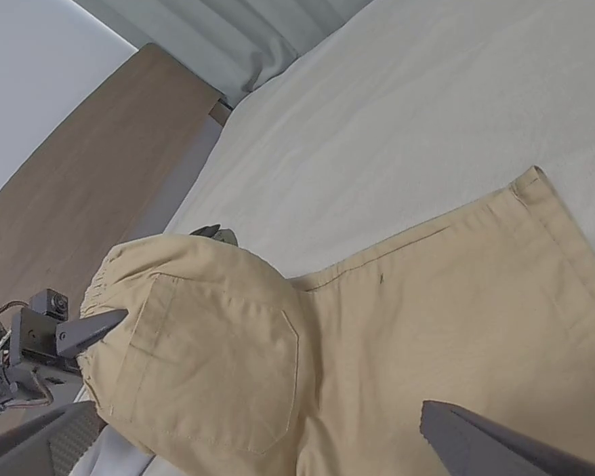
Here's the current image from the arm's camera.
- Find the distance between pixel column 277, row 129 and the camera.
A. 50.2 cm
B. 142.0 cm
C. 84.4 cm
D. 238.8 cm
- C
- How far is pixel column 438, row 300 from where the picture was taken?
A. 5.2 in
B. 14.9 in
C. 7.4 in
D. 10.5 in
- D
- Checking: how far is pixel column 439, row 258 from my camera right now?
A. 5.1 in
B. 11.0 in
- B
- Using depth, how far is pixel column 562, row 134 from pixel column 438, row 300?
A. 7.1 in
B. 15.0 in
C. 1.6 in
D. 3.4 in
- A
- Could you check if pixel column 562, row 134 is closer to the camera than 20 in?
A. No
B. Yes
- B
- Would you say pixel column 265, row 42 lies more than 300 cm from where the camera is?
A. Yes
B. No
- B
